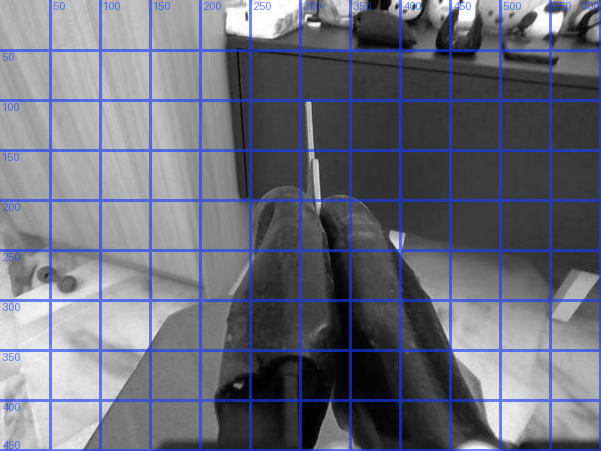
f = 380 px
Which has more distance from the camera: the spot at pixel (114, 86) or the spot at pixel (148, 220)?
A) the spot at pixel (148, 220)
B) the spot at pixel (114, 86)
A)
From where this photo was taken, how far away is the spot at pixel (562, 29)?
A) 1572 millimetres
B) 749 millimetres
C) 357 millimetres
B)
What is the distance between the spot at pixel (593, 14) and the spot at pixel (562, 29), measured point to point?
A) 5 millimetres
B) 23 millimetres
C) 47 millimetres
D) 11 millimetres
C)
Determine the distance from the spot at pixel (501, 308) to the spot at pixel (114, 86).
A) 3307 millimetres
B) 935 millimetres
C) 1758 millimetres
B)
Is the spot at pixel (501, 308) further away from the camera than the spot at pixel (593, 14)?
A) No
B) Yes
B)
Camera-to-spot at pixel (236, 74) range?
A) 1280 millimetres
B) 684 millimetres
B)
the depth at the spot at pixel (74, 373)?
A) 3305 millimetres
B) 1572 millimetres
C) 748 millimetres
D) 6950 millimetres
C)
